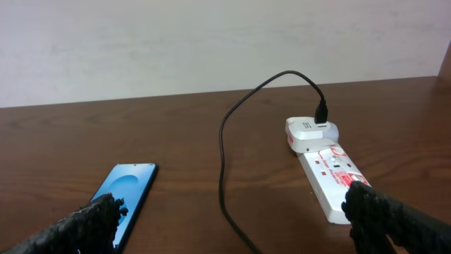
Operator: how far ahead of the gripper tips is the phone along its axis
Robot: 20.7 cm
Operator: Tell me which way, left or right, the TCP should go for the phone.
Robot: left
